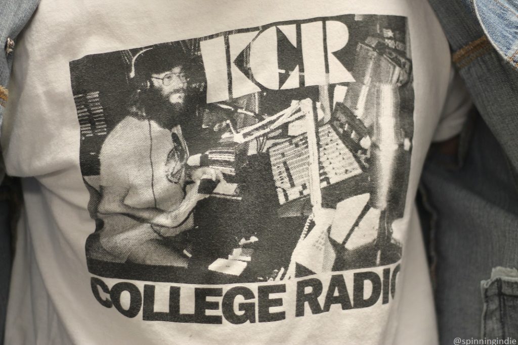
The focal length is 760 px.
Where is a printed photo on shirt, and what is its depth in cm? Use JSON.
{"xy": [249, 151], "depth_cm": 63.9}
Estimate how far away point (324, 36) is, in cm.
64.8
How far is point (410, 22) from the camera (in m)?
0.669
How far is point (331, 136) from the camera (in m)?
0.647
